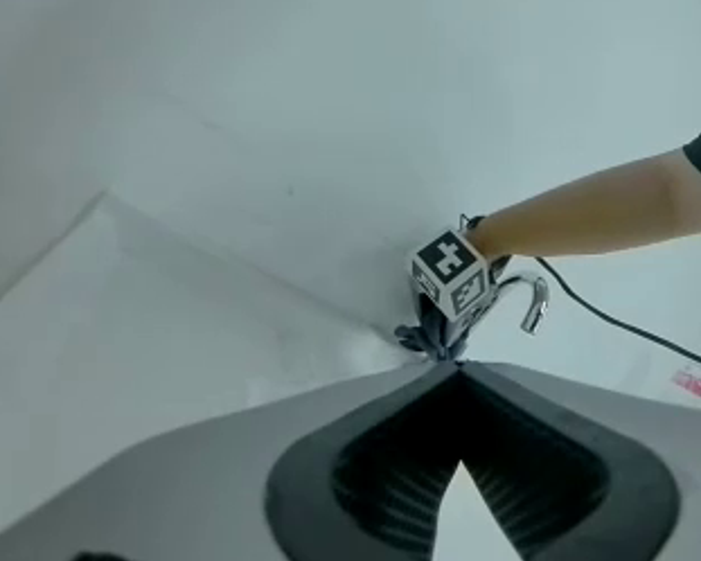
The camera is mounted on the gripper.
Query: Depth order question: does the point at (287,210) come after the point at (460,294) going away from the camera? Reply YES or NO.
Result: YES
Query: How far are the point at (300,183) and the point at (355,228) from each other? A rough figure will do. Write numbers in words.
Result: ten centimetres
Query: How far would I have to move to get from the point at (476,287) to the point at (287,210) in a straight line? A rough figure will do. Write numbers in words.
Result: twenty-six centimetres
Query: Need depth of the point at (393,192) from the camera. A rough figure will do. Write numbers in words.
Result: forty-seven centimetres
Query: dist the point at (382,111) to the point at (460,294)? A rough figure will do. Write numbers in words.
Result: twenty-six centimetres
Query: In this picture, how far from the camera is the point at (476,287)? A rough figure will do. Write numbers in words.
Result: thirty-nine centimetres
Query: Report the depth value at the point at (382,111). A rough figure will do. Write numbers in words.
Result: forty-two centimetres
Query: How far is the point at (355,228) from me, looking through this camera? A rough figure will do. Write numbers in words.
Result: forty-eight centimetres
